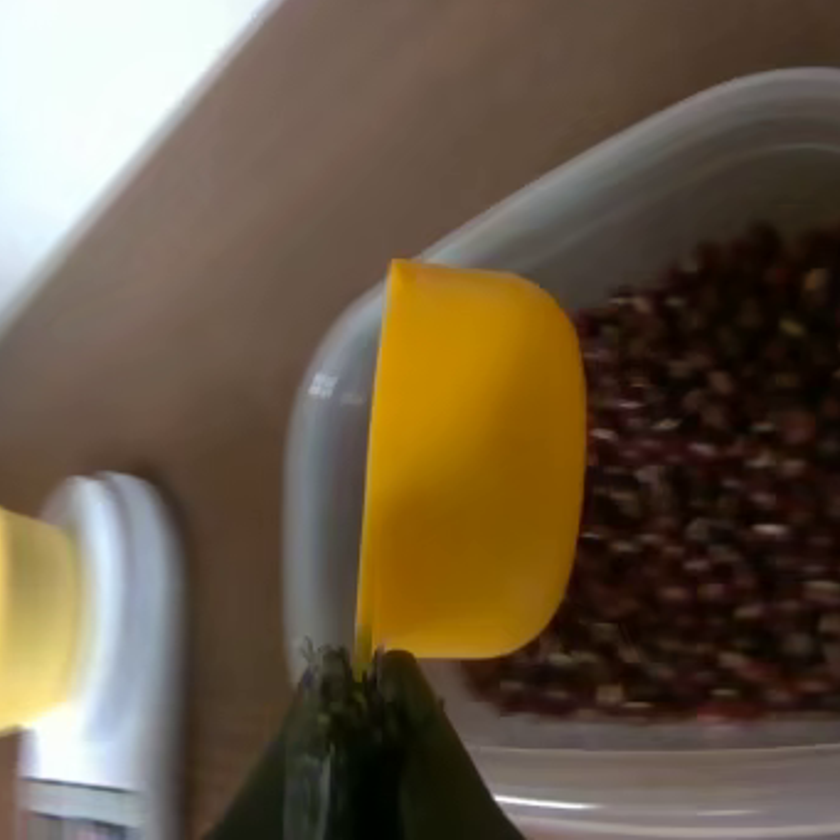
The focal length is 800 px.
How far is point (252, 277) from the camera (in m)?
0.419
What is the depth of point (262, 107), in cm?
45.4
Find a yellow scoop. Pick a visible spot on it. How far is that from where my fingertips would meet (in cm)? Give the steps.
Where the fingertips would meet: at (373, 688), depth ≈ 9.5 cm
Yellow scoop: at (476, 400), depth ≈ 10.9 cm
Forward = object depth - fingertip depth = 10.9 - 9.5 = 1.4 cm
Right of the fingertips ≈ 1.4 cm
Down from the fingertips ≈ -3.4 cm
Straight-line distance = √(forward² + right² + down²) = √(1.4² + 1.4² + (-3.4)²) = 3.9 cm
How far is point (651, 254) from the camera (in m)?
0.169
